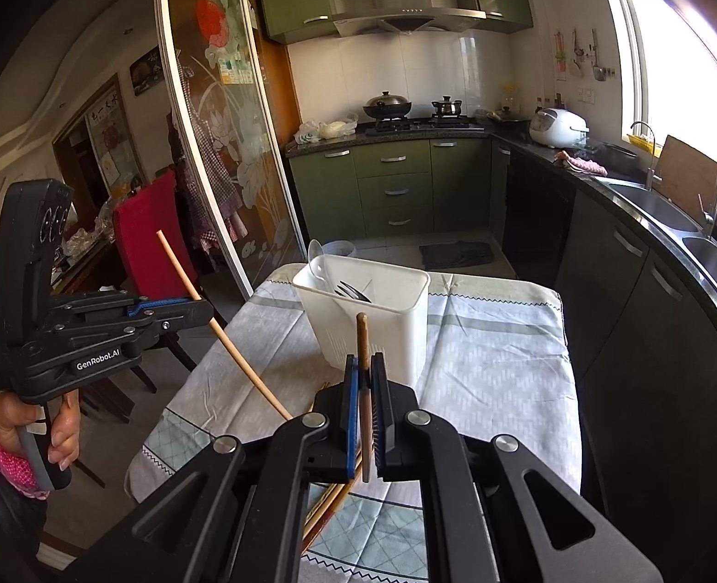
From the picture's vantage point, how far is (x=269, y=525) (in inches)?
1.44

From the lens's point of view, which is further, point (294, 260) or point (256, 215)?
point (294, 260)

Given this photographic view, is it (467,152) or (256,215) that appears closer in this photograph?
(256,215)

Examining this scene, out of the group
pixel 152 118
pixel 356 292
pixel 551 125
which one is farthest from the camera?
pixel 152 118

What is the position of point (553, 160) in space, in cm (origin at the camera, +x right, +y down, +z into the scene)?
(80.5, -54.7, 87.2)

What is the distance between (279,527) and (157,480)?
1.432 ft

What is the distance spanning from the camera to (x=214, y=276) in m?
2.125

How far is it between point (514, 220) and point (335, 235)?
3.907ft

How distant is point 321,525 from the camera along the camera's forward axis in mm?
228

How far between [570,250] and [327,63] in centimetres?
199.9

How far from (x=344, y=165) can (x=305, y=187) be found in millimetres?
298

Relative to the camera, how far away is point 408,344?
0.922 ft

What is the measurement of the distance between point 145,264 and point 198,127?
1.821ft

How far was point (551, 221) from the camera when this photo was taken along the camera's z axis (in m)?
0.964

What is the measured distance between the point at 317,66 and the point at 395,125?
803 mm

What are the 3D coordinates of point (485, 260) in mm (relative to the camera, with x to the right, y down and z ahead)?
(818, -203, 1696)

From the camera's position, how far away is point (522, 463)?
5.0 cm

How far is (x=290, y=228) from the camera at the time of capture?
172.0cm

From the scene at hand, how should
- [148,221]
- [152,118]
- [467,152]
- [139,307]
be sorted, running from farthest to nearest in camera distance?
[152,118]
[467,152]
[148,221]
[139,307]

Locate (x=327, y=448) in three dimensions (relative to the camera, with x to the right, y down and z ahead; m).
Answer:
(-0.008, 0.041, 0.066)

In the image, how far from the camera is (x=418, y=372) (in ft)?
1.130

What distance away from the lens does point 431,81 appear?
5.381 ft

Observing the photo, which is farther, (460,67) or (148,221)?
(460,67)
